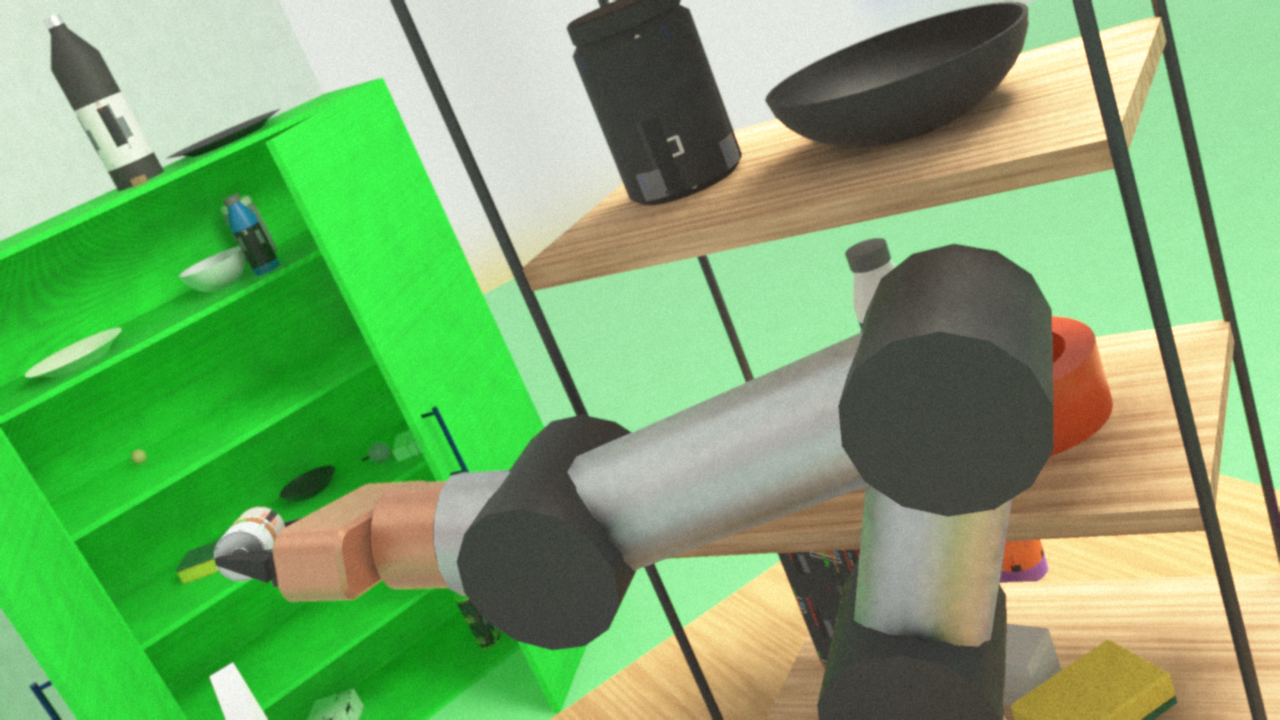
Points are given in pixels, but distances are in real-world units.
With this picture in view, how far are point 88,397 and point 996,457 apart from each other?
7.014ft

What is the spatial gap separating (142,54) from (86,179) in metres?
0.695

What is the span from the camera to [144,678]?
2.070 meters

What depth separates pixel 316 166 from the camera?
79.06 inches

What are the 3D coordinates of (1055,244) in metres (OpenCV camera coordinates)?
(1.185, -0.329, 3.449)

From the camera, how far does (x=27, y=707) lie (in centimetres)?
285.5

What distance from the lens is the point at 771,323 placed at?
3.730 metres

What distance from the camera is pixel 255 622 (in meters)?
2.534

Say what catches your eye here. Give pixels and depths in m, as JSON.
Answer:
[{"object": "battery", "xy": [249, 536], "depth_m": 0.766}]

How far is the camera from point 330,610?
2517 millimetres

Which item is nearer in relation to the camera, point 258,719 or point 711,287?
point 258,719

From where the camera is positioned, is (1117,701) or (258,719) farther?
(258,719)

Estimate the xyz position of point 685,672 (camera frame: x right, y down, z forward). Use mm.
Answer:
(41, 285, 1101)

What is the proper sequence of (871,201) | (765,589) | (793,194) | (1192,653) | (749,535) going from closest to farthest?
(871,201) < (793,194) < (749,535) < (1192,653) < (765,589)

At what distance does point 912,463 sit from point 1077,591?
48.1 cm

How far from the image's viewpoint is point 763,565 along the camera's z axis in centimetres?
251.4

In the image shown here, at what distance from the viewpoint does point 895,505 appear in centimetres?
60.7

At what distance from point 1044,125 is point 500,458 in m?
1.799
